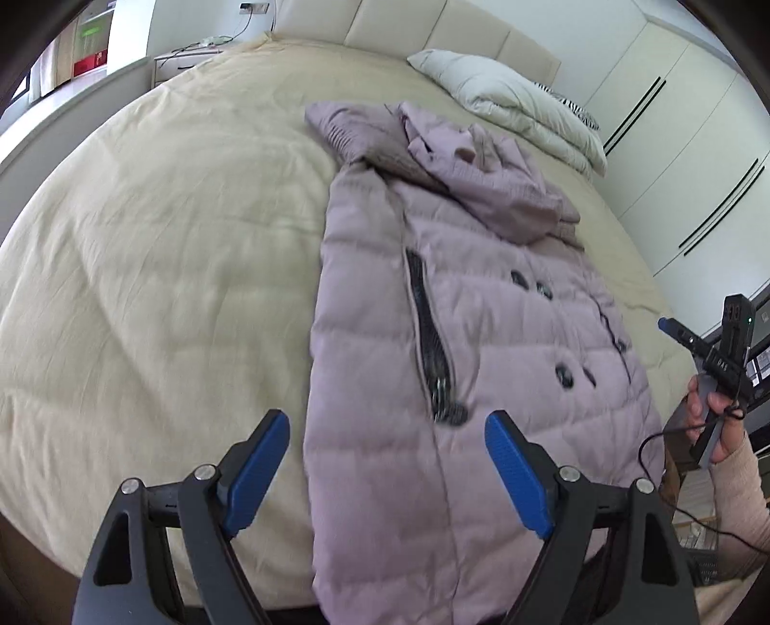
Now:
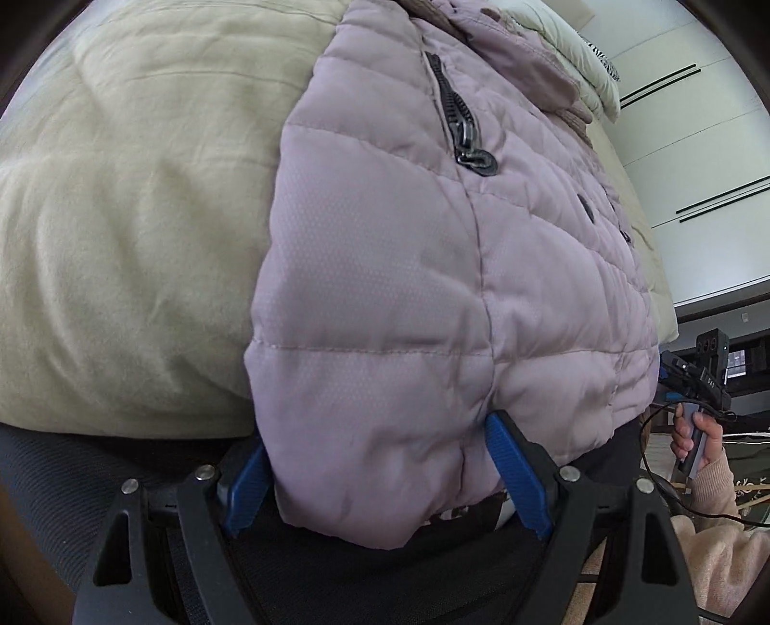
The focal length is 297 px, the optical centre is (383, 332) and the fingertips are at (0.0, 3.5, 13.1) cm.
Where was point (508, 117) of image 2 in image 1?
[487, 317]
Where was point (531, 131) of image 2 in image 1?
[511, 317]
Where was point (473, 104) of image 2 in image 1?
[450, 337]
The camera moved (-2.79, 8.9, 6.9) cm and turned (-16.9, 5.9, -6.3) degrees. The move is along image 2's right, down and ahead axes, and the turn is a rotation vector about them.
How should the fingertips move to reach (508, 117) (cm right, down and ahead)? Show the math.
Same point in image 1: (487, 317)
Lens distortion: too large to triangulate
Depth ≈ 15.2 cm
Right of the camera ≈ 8.7 cm
Down from the camera ≈ -14.9 cm
Offset = (right, down, depth) − fingertips = (8.7, -14.9, 15.2) − (0.0, 3.5, 13.1) = (8.7, -18.4, 2.1) cm
Between the fingers? no
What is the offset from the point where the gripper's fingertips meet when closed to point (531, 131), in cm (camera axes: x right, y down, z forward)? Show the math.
Same point in image 1: (511, 317)
Lens distortion: too large to triangulate
Depth ≈ 16.5 cm
Right of the camera ≈ 11.2 cm
Down from the camera ≈ -15.2 cm
Offset = (right, down, depth) − fingertips = (11.2, -15.2, 16.5) − (0.0, 3.5, 13.1) = (11.2, -18.7, 3.4) cm
Between the fingers? no
